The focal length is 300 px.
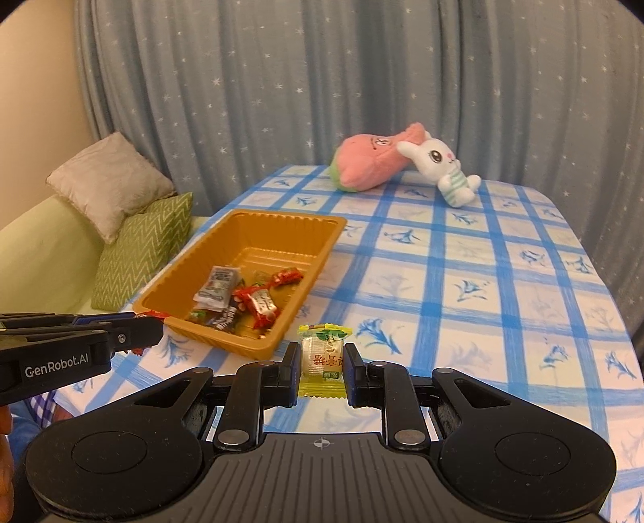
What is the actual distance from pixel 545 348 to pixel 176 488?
0.410 m

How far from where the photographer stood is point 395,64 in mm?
709

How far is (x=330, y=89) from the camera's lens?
0.767 metres

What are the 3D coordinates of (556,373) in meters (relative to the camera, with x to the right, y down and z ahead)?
(0.282, 0.115, 0.267)

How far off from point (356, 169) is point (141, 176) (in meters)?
0.948

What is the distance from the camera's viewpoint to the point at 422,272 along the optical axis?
0.445m

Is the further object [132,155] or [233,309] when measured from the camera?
[132,155]

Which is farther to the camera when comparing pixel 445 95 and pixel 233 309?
pixel 445 95

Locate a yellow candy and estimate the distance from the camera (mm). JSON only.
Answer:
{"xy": [323, 356], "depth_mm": 141}

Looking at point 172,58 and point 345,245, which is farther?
point 172,58

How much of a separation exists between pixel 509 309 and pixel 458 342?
10.9 centimetres

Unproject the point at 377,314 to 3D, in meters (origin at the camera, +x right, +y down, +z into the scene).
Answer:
(0.073, 0.047, 0.386)

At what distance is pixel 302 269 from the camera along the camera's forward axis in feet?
1.557

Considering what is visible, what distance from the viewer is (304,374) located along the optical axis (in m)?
0.139

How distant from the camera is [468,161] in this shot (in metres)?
0.760

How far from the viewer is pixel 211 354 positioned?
35.2cm

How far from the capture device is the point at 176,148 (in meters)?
1.066

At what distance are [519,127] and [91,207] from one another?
146.1 centimetres
